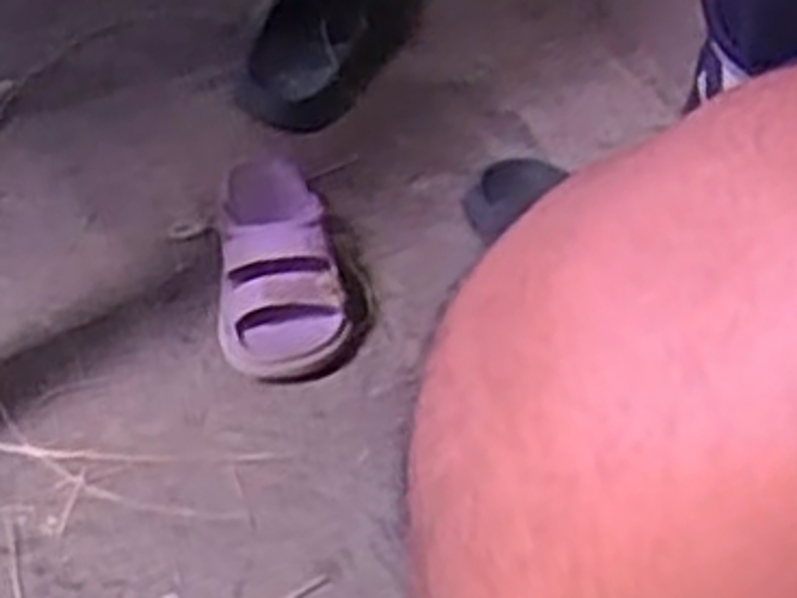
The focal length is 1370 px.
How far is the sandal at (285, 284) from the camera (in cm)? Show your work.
Endpoints: (280, 157), (279, 382)
True size ≈ 15.4 cm
Size in pixels = sqrt((280 - 279)^2 + (382 - 157)^2) = 225 px
Distance = focal length * true size / size in pixels = 1370 * 15.4 / 225 = 93.8 cm
